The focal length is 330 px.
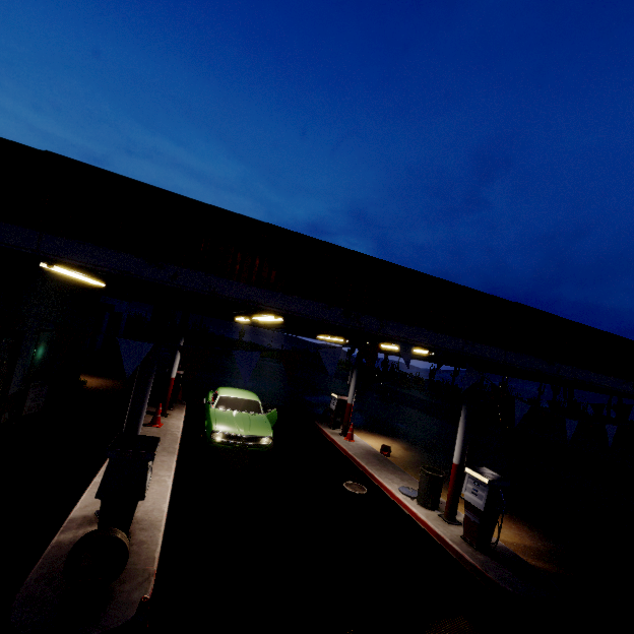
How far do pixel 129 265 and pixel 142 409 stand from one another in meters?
3.78

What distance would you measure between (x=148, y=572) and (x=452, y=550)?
5.93 meters

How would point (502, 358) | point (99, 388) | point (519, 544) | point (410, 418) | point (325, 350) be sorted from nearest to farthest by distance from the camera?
1. point (325, 350)
2. point (502, 358)
3. point (519, 544)
4. point (99, 388)
5. point (410, 418)

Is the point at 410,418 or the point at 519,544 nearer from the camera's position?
the point at 519,544

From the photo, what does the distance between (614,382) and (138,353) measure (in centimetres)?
644

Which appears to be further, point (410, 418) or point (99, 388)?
point (410, 418)

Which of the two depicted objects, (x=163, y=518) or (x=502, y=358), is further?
(x=163, y=518)

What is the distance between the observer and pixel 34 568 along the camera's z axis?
416 centimetres

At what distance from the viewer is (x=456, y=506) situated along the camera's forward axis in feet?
26.1

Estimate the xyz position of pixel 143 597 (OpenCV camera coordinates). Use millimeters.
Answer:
(-1898, 3076, 3519)

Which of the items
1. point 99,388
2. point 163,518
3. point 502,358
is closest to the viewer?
point 502,358

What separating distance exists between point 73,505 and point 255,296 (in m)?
5.97

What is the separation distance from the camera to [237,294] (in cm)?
307

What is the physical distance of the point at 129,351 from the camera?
3.05 meters

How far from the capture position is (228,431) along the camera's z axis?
9250 mm

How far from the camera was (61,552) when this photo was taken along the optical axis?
14.8ft

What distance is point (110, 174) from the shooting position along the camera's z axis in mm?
2649

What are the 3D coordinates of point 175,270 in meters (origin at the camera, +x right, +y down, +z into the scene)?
(-1.26, -0.41, 2.89)

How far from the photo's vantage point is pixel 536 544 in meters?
8.10

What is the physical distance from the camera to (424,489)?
8499 mm

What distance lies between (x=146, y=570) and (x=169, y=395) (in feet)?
24.8

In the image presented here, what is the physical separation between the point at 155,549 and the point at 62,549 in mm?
1234

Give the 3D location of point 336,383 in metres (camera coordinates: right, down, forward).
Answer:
(2.21, 7.52, 36.63)
